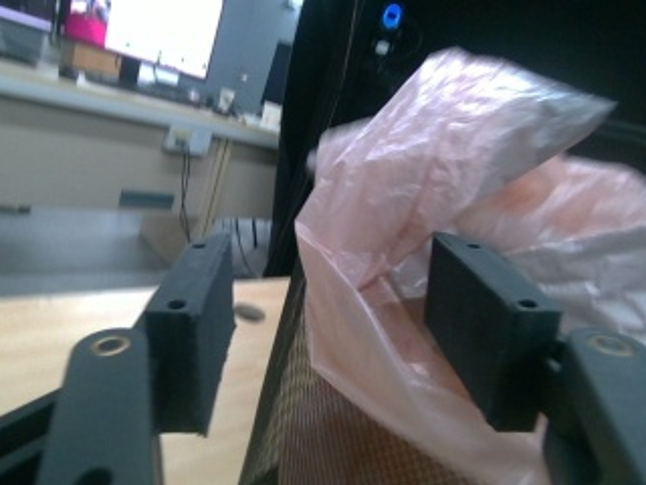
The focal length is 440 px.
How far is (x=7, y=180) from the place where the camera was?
50.25 inches

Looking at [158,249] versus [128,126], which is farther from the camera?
[158,249]

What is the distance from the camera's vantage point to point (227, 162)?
5.683 ft

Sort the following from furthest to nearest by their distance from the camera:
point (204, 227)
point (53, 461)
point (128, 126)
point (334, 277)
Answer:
point (204, 227)
point (128, 126)
point (334, 277)
point (53, 461)

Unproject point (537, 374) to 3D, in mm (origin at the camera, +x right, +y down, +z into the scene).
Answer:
(35, 22, 74)

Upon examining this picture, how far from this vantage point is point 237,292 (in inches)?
25.98

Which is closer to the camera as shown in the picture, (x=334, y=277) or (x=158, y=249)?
(x=334, y=277)

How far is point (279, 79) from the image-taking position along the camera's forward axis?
92.02 inches

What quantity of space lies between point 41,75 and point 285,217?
3.120ft

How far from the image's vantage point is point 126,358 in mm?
64

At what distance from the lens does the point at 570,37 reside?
1.203m

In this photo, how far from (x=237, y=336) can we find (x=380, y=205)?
0.469 meters

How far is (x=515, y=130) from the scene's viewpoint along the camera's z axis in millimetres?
115

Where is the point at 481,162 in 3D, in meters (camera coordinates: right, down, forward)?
(0.038, -0.019, 0.110)

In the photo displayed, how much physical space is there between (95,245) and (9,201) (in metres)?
0.641

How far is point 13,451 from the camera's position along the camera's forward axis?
6.0 cm

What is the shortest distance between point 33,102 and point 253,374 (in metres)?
1.223
